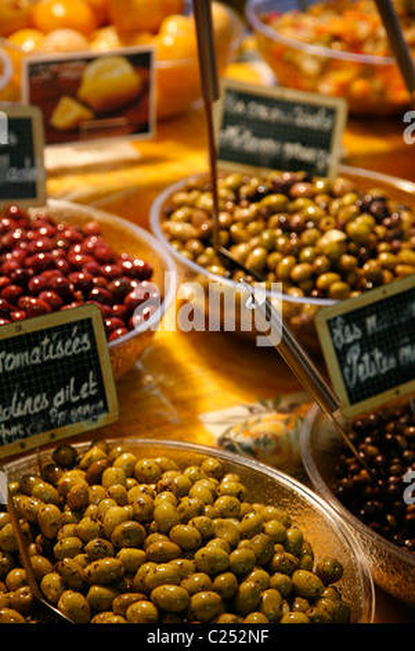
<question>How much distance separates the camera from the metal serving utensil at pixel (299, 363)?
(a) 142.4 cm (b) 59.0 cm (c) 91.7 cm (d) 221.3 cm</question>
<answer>c</answer>
